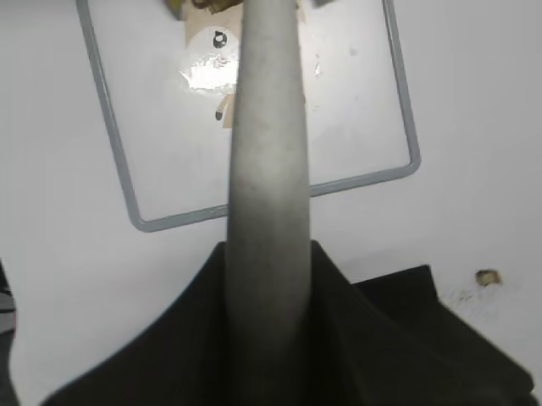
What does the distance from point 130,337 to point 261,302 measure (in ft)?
0.928

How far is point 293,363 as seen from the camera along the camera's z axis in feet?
0.298

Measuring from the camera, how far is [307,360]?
9.4cm

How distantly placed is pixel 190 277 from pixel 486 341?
209 millimetres

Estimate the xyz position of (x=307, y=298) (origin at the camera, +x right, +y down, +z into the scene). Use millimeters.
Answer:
(8, 25, 94)

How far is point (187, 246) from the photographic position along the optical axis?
1.067 feet

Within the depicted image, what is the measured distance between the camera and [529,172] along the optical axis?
323mm

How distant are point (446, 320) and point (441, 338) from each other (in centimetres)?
2.5

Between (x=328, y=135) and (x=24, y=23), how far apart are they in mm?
237

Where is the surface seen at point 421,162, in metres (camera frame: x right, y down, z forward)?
(0.114, -0.019, 0.321)

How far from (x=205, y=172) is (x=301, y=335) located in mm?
234

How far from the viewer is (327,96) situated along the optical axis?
0.311 metres

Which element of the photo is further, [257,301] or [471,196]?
[471,196]

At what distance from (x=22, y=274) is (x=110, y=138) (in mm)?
128

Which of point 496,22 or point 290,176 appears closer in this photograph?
point 290,176

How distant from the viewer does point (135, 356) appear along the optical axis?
68 mm

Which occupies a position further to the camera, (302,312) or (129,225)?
(129,225)

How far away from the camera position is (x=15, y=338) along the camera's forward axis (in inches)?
12.98

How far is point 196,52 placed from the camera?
306 mm

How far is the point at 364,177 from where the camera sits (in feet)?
1.038

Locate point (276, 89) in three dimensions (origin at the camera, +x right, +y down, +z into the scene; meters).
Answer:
(0.001, -0.021, 0.090)
